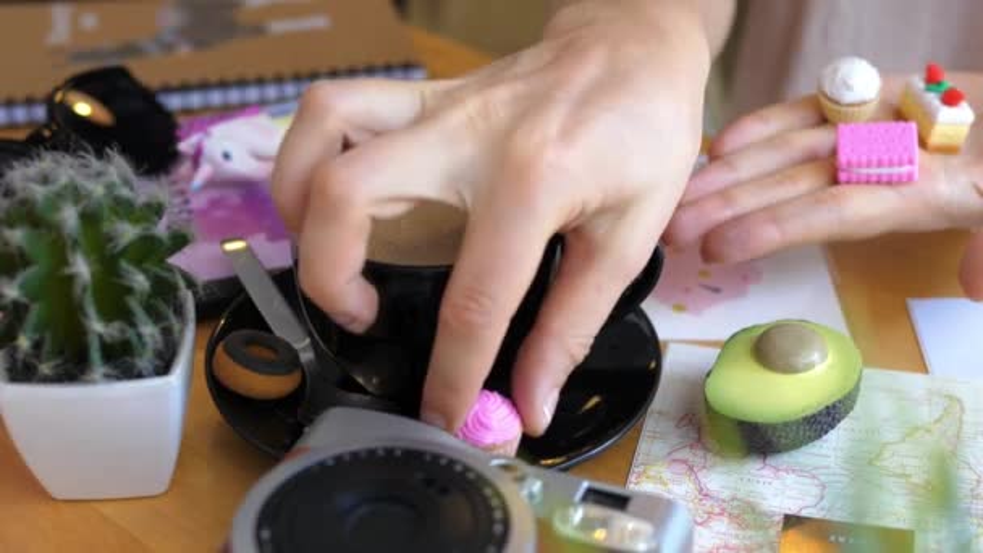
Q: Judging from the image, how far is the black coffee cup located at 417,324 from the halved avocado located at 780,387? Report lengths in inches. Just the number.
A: 4.8
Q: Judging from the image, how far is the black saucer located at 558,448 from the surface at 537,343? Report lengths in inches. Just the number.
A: 1.5
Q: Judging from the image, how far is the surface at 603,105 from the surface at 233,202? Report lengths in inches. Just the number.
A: 8.7
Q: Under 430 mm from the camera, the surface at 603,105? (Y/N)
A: N.
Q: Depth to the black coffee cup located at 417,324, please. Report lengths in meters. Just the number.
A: 0.559
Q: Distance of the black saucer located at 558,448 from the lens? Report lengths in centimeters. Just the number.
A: 57.6
